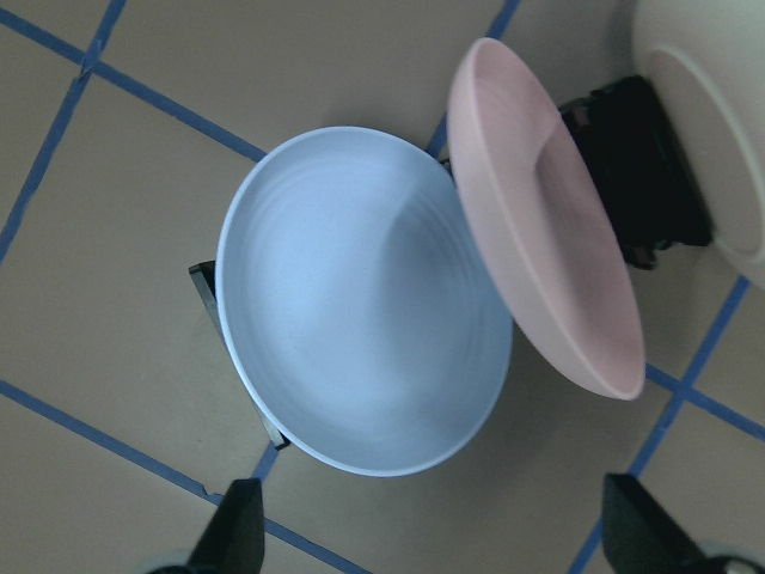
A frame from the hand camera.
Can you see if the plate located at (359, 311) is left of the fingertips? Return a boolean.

true

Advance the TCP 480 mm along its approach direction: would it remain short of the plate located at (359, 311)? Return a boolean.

false

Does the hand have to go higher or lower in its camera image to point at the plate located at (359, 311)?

Shift up.

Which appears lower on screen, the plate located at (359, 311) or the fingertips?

In the photo, the fingertips appear lower than the plate located at (359, 311).

